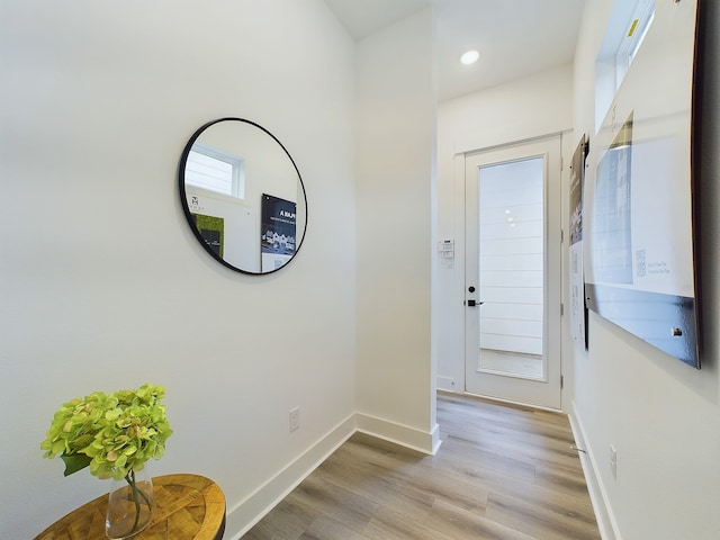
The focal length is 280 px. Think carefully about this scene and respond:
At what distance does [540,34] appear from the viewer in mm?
2189

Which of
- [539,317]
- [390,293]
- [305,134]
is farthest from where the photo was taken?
[539,317]

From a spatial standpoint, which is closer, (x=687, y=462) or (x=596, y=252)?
(x=687, y=462)

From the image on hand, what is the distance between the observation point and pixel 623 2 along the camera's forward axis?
1.32 m

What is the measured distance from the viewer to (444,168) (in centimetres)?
298

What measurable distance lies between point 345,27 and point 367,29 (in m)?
0.16

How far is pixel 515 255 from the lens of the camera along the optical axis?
271cm

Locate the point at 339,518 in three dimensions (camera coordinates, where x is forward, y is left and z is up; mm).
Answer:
(1420, 105, -1249)

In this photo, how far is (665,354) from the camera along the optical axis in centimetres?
84

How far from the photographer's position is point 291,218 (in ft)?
5.41

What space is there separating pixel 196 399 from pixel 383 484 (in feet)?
3.87

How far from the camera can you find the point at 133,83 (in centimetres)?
100

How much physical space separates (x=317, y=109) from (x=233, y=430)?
1944 mm

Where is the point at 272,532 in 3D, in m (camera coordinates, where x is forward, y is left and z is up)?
(1.34, 0.41, -1.25)

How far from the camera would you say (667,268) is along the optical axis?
0.73 m

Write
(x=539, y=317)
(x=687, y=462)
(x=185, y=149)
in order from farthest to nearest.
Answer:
(x=539, y=317) > (x=185, y=149) > (x=687, y=462)

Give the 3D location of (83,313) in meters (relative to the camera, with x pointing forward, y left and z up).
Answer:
(0.89, 0.87, -0.14)

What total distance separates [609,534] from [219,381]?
185 cm

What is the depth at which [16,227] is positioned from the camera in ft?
2.54

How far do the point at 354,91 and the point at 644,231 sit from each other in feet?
7.02

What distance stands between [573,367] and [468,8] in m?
2.89

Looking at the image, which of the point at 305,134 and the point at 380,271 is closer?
the point at 305,134

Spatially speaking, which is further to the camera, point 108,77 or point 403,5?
point 403,5
